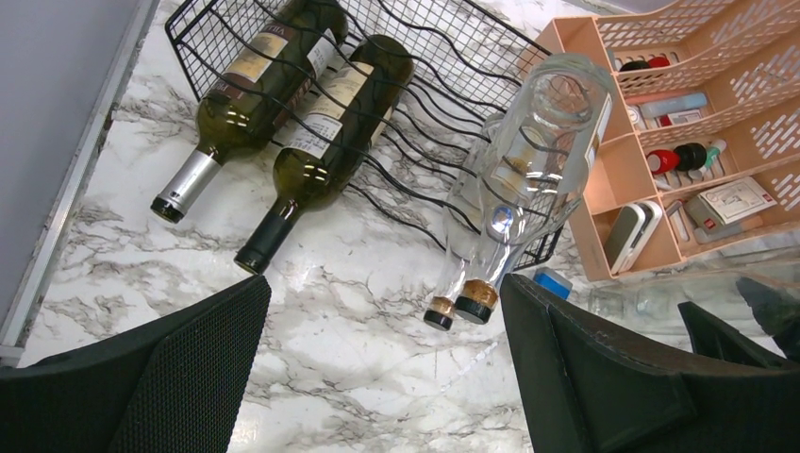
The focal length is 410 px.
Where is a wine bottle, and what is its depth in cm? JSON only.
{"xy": [240, 118], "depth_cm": 38.8}
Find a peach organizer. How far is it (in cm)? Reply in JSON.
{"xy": [725, 41], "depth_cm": 51.8}
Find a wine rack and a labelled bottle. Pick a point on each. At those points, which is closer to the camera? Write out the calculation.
Wine rack: pixel (475, 56), depth ≈ 56.5 cm
Labelled bottle: pixel (542, 148), depth ≈ 34.1 cm
Compare the depths: 34.1 < 56.5
Answer: labelled bottle
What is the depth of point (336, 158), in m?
0.396
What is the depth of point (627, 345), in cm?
8.1
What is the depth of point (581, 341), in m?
0.087
